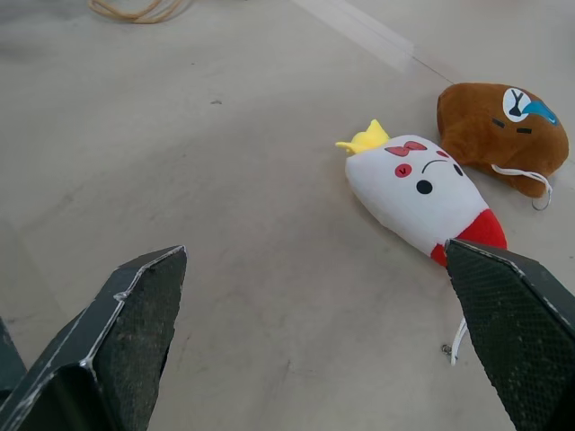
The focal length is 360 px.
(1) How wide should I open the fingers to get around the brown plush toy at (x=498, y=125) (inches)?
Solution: 2.6 in
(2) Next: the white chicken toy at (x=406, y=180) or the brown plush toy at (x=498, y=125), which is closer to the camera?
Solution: the white chicken toy
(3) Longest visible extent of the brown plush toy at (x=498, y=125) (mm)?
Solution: 94 mm
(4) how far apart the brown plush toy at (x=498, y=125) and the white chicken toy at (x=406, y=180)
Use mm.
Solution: 95 mm
